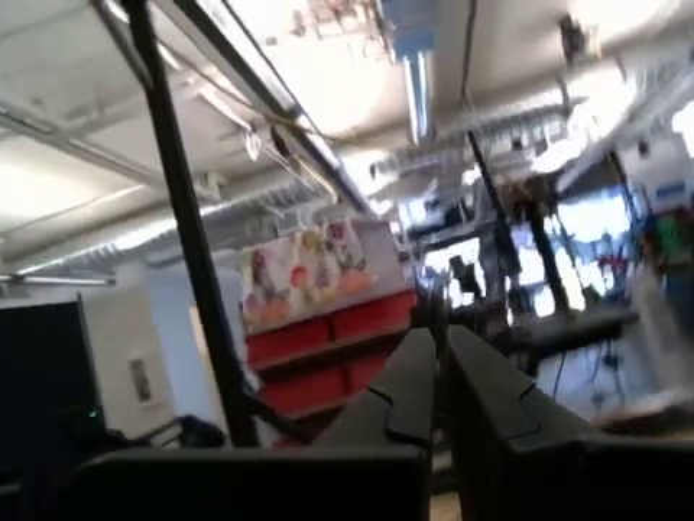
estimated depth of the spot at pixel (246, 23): 2.62m
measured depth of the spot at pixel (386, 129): 4.11m
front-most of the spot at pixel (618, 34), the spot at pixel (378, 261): the spot at pixel (378, 261)
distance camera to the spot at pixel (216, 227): 4.51m
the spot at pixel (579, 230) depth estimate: 4.10m
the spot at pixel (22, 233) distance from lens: 4.06m
